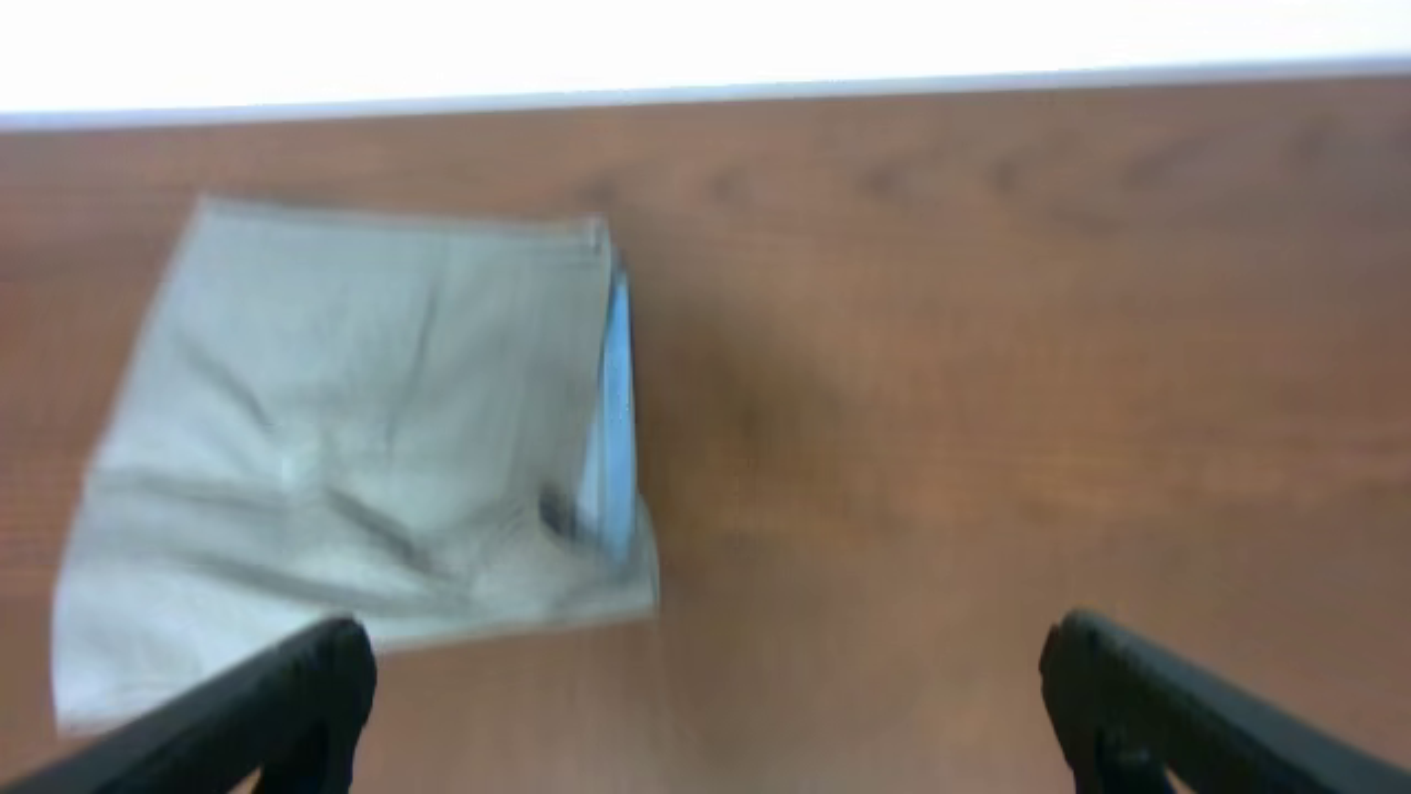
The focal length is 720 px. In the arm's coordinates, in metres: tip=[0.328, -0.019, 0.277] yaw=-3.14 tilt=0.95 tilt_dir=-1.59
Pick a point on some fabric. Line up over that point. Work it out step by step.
Fabric: at (336, 464)
Spot straight below the gripper: (685, 748)
Gap right in the picture ≈ -0.191 m
Gap up in the picture ≈ 0.133 m
Picture right, in the arm's axes = (cos(yaw), sin(yaw)) = (cos(-3.14), sin(-3.14)) = (-1.000, -0.002)
Picture up, in the arm's axes = (-sin(yaw), cos(yaw)) = (0.002, -1.000)
Move = gap right × picture right + gap up × picture up = -0.191 × (-1.000, -0.002) + 0.133 × (0.002, -1.000) = (0.191, -0.133) m
New position = tip + move = (0.328, -0.019) + (0.191, -0.133) = (0.519, -0.152) m
Distance to move = √(0.191² + (-0.133)²) = 0.233 m
Lined up before moving (within 0.02 m)? 0.233 ≥ 0.02, so no
